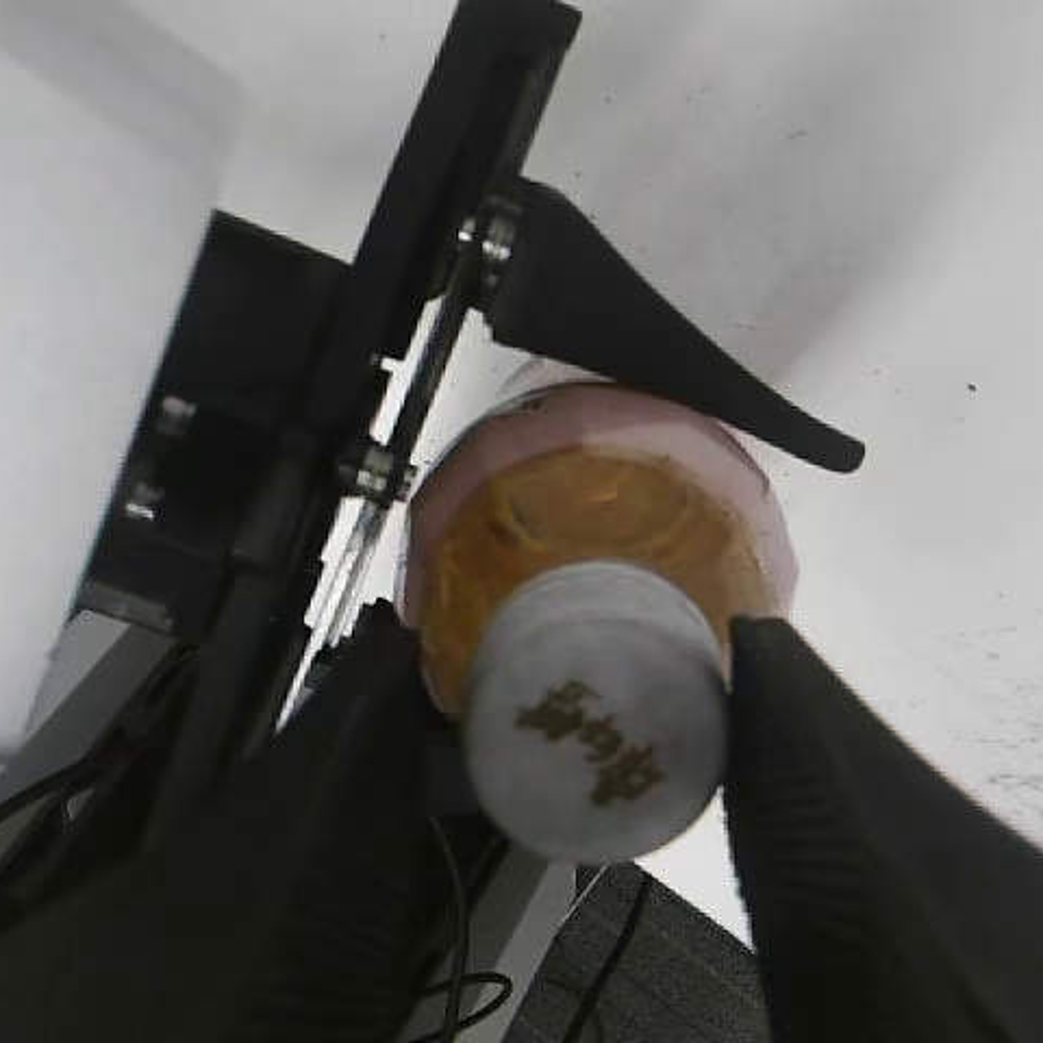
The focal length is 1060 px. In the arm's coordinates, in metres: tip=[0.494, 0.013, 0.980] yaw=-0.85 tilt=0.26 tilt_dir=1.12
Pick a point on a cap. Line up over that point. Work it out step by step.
Cap: at (598, 709)
Going straight down, the gripper lands at: (577, 705)
Error right in the picture ≈ 0.003 m
Error up in the picture ≈ 0.005 m
Picture right, in the arm's axes = (cos(yaw), sin(yaw)) = (cos(-0.85), sin(-0.85)) = (0.660, -0.751)
Picture up, in the arm's axes = (-sin(yaw), cos(yaw)) = (0.751, 0.660)
Move = error right × picture right + error up × picture up = 0.003 × (0.660, -0.751) + 0.005 × (0.751, 0.660) = (0.006, 0.001) m
Goal = tip + move = (0.494, 0.013) + (0.006, 0.001) = (0.500, 0.014) m
Length of the move = √(0.006² + 0.001²) = 0.006 m
Lined up before moving (within 0.02 m)? 0.006 < 0.02, so yes
